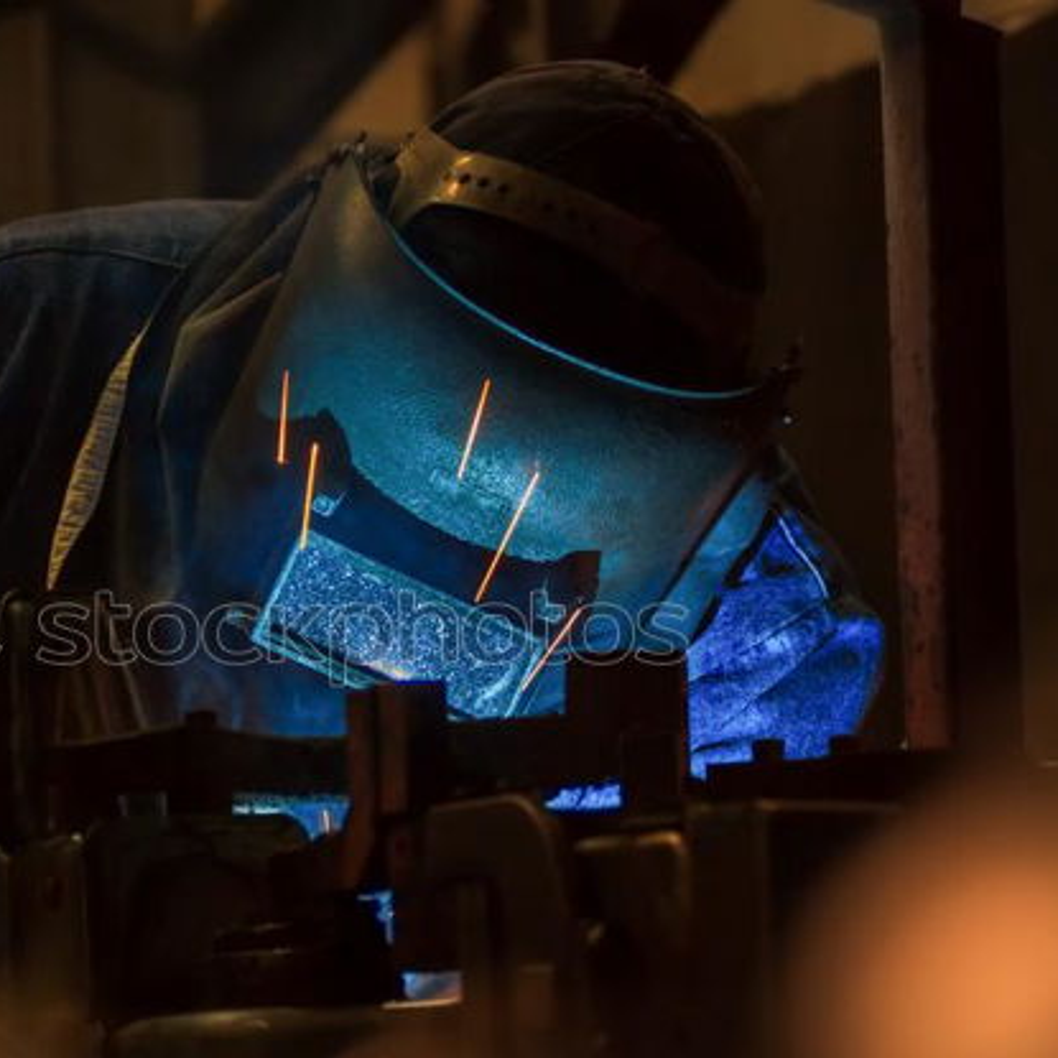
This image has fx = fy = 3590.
[request] For the log: distance between the welder located at (299, 460) and the welding helmet located at (460, 462)? Tell me briefly.
[reply] Roughly 0.07m.
[request] Width across the welding helmet located at (460, 462), please. Tell me briefly.
[reply] Around 0.24m across.
